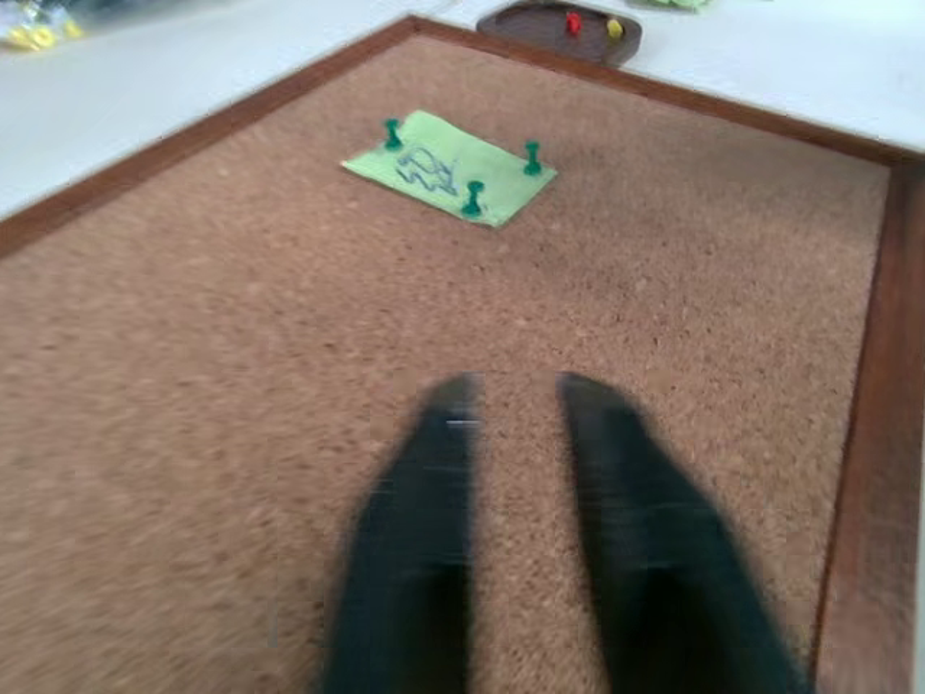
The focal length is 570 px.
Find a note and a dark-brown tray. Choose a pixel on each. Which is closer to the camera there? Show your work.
Note: at (447, 166), depth: about 23.7 cm
Dark-brown tray: at (542, 45), depth: about 32.8 cm
Comparison: 23.7 < 32.8
Closer: note
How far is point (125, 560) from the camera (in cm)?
12.7
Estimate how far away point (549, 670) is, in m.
0.118
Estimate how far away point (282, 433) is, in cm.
15.1
